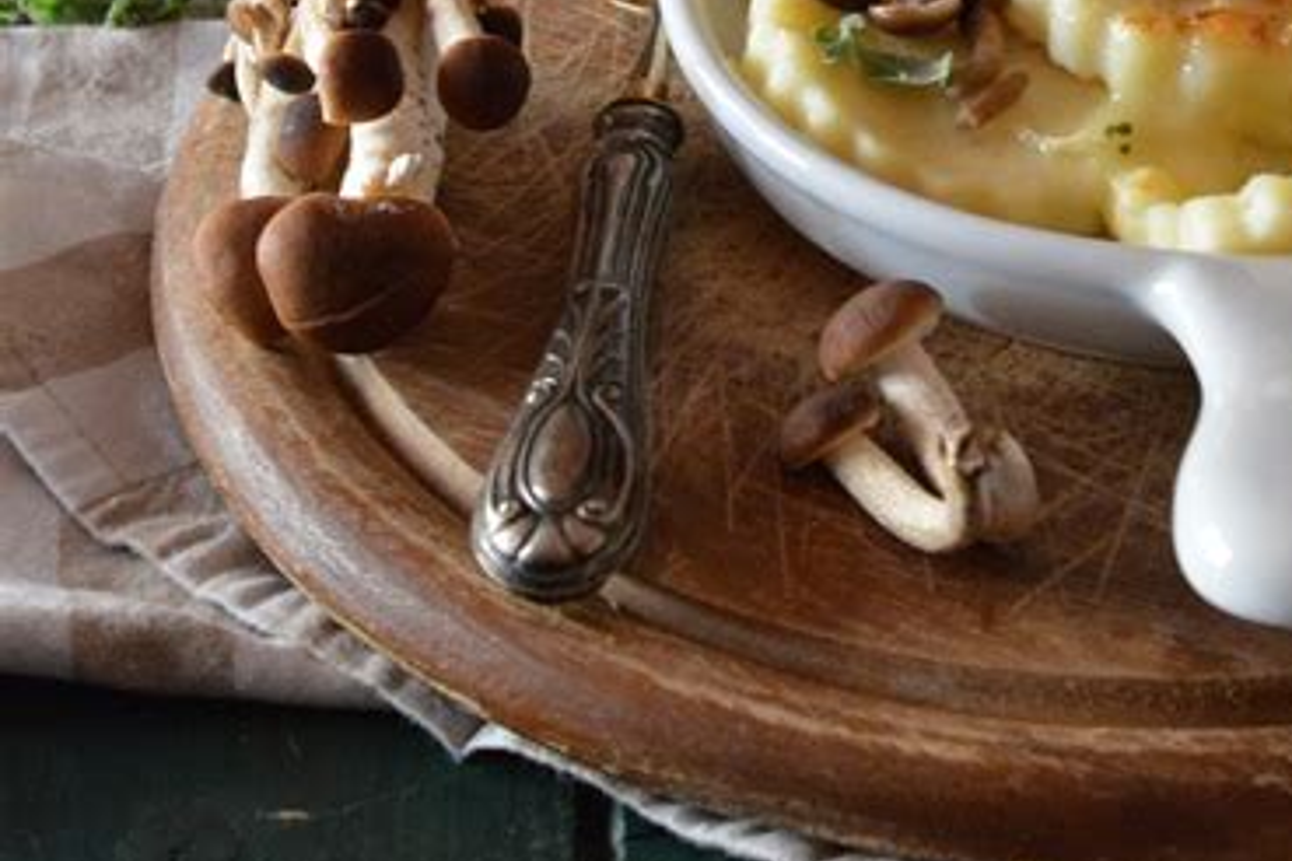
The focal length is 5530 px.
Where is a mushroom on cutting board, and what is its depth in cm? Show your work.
Position in the image: (922, 418)
Endpoints: (831, 316), (985, 540)
Size in the image = √((985 - 831)² + (540 - 316)²) = 272 px
True size ≈ 4.1 cm
Depth = focal length · true size / size in the image = 5530 · 4.1 / 272 = 83.4 cm
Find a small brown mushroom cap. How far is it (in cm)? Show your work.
Position in the image: (355, 267)
Endpoints: (264, 278), (453, 257)
Size in the image = √((453 - 264)² + (278 - 257)²) = 190 px
True size ≈ 2.9 cm
Depth = focal length · true size / size in the image = 5530 · 2.9 / 190 = 84.4 cm
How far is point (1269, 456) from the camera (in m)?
0.79
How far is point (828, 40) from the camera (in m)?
0.88
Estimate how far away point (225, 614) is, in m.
0.85
